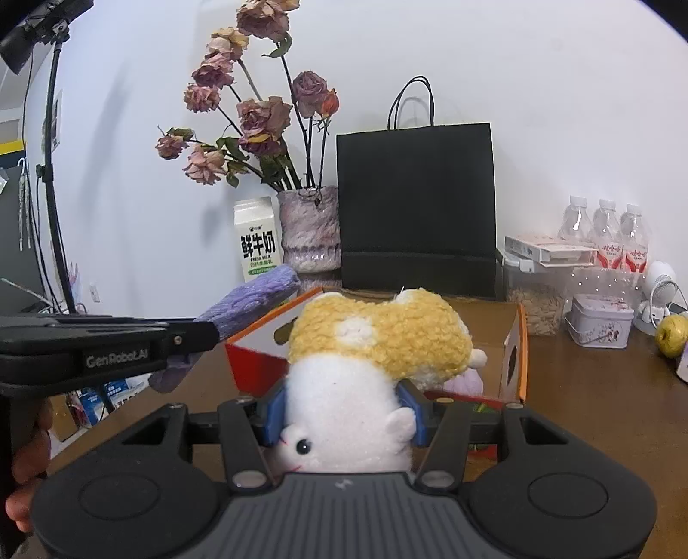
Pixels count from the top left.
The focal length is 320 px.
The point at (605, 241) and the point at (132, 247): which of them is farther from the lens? The point at (132, 247).
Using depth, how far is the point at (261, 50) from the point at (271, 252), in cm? Around 49.4 centimeters.
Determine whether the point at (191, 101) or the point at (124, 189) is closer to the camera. The point at (191, 101).
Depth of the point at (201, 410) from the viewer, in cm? Around 34.8 centimeters.
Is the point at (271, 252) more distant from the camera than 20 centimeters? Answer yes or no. Yes.
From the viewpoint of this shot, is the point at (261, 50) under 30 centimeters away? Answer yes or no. No.
